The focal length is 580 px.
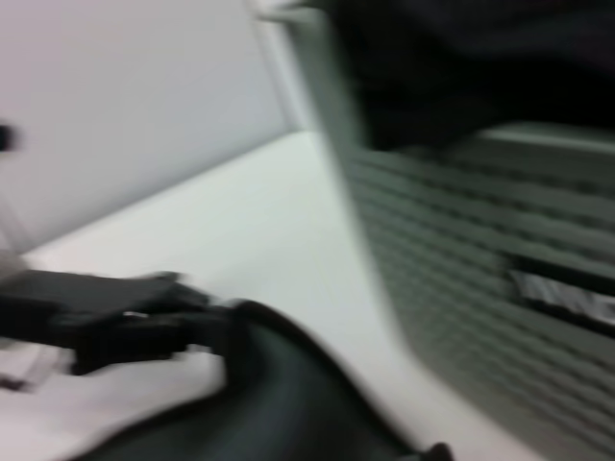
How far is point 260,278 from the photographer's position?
495 mm

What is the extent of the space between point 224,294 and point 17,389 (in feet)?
0.57

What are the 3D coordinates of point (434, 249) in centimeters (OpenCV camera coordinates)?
(5.4, 0.8, 26.2)

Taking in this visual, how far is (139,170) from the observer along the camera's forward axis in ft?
2.38

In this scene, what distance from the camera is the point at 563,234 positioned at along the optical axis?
0.606ft

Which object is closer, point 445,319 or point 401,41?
point 401,41

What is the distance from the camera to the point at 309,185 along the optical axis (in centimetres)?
66.3

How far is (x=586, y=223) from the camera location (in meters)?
0.17

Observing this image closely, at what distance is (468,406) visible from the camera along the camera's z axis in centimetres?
31.4

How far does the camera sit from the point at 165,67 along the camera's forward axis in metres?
0.71

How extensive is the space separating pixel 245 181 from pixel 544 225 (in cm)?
57.9

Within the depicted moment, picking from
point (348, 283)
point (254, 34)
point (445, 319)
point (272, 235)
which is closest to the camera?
point (445, 319)

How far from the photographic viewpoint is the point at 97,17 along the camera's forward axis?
661mm

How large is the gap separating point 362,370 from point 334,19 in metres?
0.22

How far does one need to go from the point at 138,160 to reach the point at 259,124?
169 millimetres

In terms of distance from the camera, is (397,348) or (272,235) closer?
(397,348)

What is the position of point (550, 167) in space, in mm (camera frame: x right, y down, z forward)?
(70, -19, 173)

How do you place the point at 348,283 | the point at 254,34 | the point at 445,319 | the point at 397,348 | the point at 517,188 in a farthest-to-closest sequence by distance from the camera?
the point at 254,34
the point at 348,283
the point at 397,348
the point at 445,319
the point at 517,188

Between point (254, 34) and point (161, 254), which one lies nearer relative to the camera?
point (161, 254)

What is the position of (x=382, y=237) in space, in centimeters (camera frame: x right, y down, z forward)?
(3.7, 0.3, 30.7)

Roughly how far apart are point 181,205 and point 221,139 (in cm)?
10.9

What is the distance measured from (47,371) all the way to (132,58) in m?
0.39

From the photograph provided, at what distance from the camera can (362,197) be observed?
0.30 metres
